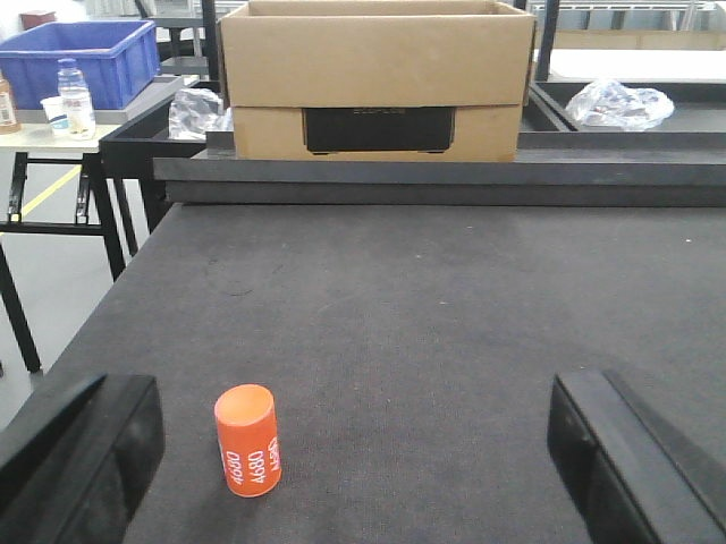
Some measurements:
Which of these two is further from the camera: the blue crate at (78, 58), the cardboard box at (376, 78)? the blue crate
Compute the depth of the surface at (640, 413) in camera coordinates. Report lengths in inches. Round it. ~4 inches
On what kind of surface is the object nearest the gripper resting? It is resting on a flat, dark grey tabletop.
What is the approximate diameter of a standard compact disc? A standard compact disc is about 12 centimetres in diameter.
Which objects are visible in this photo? An orange cylinder, a cardboard box, a blue bin, bottles, clear plastic bags and gripper fingers
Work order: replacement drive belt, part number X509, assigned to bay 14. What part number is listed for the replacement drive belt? The part number listed for the replacement drive belt is X509.
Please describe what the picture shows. The picture shows a dark work surface with an orange cylinder between two black gripper fingers, with a cardboard box, a blue bin and other items in the background.
